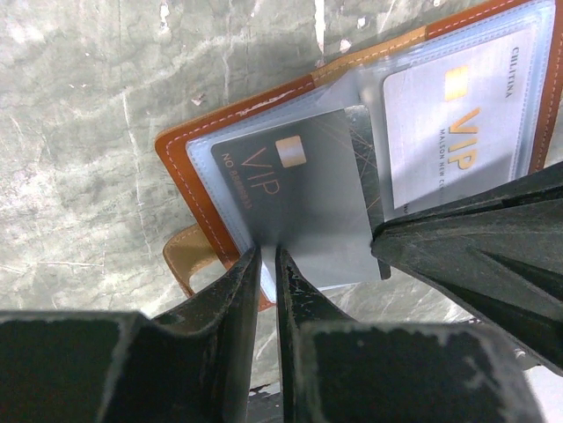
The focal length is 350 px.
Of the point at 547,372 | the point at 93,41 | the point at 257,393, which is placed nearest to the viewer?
the point at 93,41

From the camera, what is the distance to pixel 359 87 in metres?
0.118

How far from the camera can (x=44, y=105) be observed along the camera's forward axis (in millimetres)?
102

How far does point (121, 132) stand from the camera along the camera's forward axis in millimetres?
113

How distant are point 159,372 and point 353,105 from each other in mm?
105

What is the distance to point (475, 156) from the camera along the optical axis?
0.141 meters

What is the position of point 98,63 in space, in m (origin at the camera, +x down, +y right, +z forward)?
(-0.044, -0.054, 0.100)

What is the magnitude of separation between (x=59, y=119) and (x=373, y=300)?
177 mm

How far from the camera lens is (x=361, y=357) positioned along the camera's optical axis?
0.032 m

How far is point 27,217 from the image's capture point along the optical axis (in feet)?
0.389

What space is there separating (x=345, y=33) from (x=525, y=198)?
81mm

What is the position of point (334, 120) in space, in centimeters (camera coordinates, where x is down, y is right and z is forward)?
(-3.2, 1.9, 11.9)

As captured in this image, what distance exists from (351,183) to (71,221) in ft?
0.343

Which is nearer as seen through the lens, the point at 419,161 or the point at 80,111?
the point at 80,111

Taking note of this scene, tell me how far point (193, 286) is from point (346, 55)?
0.114 m

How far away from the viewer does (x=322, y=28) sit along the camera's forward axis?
0.113 m

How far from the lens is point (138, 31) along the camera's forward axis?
99 mm

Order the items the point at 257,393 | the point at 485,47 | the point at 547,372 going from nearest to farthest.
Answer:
the point at 485,47
the point at 257,393
the point at 547,372

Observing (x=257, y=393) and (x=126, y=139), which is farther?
(x=257, y=393)

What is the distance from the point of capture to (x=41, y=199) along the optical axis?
117 mm

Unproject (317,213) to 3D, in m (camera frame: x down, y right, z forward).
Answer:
(0.000, 0.015, 0.138)

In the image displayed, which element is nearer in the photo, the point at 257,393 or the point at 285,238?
the point at 285,238

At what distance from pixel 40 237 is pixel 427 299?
0.211 meters
